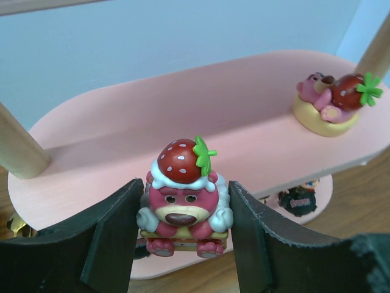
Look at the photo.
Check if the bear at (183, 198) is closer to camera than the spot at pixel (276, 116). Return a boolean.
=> True
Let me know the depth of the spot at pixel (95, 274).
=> Its depth is about 7.6 centimeters.
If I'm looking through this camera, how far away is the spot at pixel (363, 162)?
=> About 21.8 centimeters from the camera.
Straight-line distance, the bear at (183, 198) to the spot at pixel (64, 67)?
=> It's about 41.4 centimeters.
